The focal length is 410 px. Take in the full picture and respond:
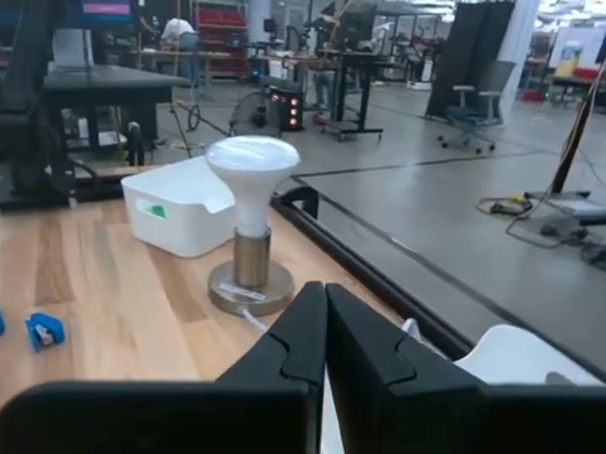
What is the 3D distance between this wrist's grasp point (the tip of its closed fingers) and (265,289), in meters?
0.35

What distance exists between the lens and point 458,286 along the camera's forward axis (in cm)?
207.6

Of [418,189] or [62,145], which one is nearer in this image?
[62,145]

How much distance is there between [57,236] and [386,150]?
4.24 m

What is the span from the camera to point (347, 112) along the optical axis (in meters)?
5.23

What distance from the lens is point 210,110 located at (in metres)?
4.74

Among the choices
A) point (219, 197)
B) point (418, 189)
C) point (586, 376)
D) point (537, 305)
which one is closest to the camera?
point (586, 376)

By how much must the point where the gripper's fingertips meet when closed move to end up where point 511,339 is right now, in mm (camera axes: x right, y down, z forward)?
(153, 67, 209)

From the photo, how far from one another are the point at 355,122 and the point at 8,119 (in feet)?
15.31

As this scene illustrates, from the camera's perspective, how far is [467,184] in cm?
374.1

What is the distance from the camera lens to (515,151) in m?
4.80

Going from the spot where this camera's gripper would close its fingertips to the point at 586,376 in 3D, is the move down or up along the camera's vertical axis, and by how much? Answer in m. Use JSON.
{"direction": "down", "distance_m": 0.082}

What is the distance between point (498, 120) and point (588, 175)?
1.73 metres

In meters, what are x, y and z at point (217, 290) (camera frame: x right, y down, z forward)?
(-0.094, 0.070, 0.446)

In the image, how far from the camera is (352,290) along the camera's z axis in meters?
0.49

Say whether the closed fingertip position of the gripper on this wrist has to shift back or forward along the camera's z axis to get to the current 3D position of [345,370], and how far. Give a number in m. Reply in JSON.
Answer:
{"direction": "back", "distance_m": 0.031}

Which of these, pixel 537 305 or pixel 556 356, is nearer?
pixel 556 356

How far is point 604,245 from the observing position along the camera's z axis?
107.62 inches

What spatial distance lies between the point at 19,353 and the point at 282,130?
4605 millimetres

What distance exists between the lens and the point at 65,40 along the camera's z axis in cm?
111.7

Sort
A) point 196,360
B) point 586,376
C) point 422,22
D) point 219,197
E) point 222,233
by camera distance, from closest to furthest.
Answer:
point 586,376 → point 196,360 → point 222,233 → point 219,197 → point 422,22

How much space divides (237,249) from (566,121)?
20.936 feet

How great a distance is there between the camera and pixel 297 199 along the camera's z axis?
2.310 ft

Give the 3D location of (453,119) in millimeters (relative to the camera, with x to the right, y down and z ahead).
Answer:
(1787, -1283, 4953)

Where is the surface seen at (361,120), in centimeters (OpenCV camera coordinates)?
(68.0, -124.5, 483.2)

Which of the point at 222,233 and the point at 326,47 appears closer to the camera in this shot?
the point at 222,233

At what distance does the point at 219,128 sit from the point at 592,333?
362.7cm
